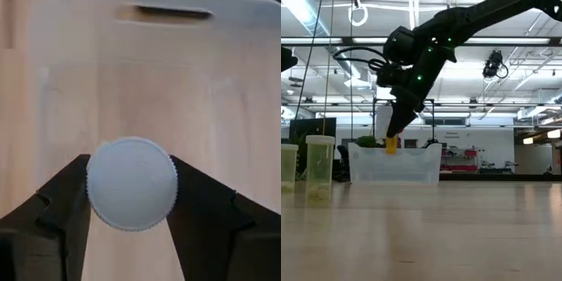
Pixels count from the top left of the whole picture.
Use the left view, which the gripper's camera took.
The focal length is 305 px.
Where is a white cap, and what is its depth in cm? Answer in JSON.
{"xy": [130, 182], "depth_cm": 8.2}
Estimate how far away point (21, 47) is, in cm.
21.7
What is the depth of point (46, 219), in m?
0.062
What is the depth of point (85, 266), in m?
0.195
